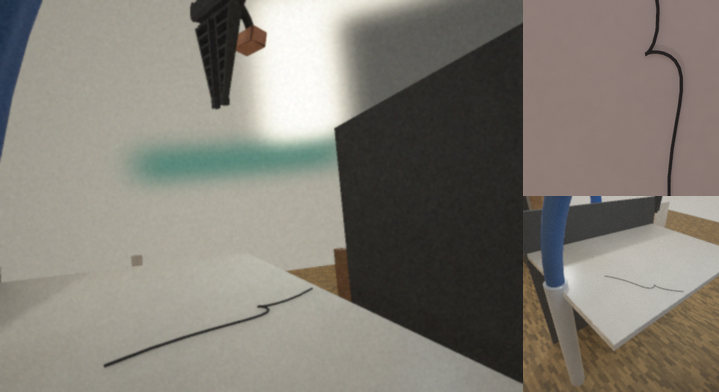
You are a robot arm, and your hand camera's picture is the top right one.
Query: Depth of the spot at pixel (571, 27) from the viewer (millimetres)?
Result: about 364 millimetres
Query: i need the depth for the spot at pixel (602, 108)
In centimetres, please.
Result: about 37.6 centimetres
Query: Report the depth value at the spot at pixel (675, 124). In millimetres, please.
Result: about 370 millimetres
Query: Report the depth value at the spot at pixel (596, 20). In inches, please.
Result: about 14.2 inches
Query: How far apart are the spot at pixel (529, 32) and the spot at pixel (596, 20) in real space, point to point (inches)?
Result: about 2.7 inches
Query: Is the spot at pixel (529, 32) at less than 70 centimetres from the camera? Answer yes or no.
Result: yes
